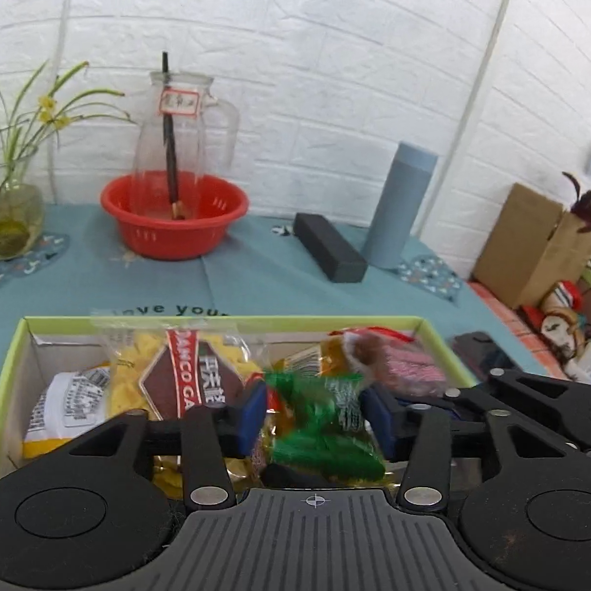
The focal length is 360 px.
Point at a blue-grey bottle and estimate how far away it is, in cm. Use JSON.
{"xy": [411, 172], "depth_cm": 46.0}
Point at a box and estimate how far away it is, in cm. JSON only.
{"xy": [535, 247], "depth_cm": 67.9}
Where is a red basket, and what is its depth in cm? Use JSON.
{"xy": [154, 238], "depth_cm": 36.7}
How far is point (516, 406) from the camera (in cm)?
14.4
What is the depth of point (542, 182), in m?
0.744
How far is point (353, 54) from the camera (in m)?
0.453
